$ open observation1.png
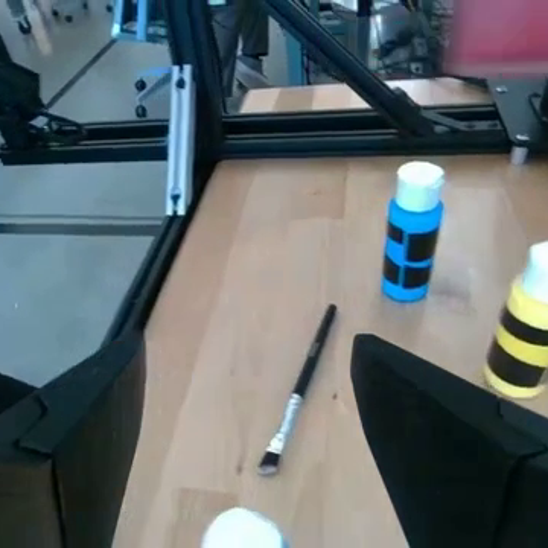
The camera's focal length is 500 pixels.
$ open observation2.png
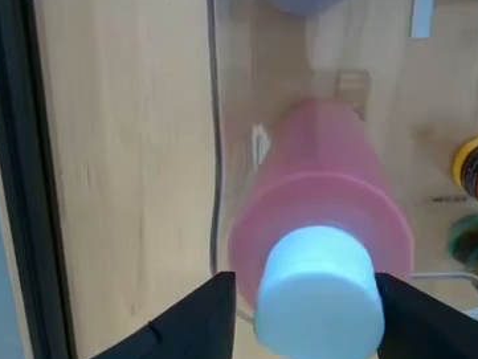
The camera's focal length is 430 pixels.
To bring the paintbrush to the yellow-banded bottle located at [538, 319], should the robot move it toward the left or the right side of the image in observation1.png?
Right.
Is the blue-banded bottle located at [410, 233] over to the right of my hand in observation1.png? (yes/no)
Yes.
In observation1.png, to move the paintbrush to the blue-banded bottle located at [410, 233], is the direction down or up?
Up.
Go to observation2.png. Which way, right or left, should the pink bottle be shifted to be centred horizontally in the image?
Left.
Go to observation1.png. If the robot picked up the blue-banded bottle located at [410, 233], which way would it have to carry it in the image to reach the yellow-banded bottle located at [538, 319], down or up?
Down.
